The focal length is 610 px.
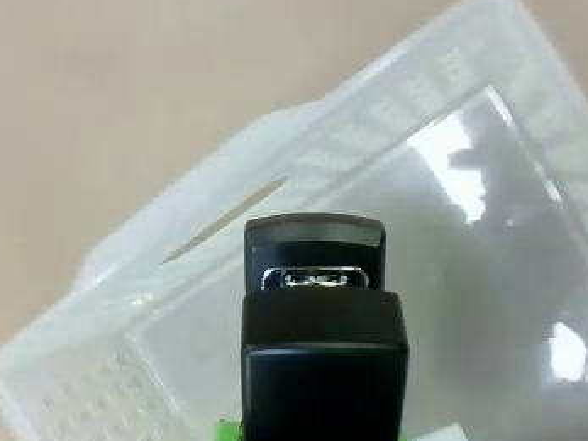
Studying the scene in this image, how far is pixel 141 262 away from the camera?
0.620 ft

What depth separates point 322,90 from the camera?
0.765 feet

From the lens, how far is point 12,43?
0.280m

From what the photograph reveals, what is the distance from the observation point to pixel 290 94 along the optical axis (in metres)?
0.237

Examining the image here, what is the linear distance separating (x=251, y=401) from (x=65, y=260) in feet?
0.698

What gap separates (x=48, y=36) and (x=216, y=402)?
19.1cm

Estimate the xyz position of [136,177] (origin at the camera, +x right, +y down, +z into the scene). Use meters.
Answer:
(-0.069, -0.020, 0.263)

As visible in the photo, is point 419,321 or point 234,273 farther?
point 234,273

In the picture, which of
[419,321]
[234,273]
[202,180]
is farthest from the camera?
[234,273]

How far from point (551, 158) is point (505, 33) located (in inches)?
2.96

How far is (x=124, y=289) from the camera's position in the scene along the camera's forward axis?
21.1 centimetres

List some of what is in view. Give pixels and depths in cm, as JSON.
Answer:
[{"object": "black stapler", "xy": [321, 367], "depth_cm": 9.3}]

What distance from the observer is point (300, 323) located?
0.098 meters

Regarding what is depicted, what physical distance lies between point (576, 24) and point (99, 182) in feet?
0.693

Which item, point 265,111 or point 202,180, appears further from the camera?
point 265,111

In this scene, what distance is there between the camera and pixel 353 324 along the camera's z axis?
9.7 centimetres

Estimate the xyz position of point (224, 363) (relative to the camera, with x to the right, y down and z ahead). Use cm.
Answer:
(-3.0, 6.2, 25.8)

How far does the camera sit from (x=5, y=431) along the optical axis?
310 millimetres
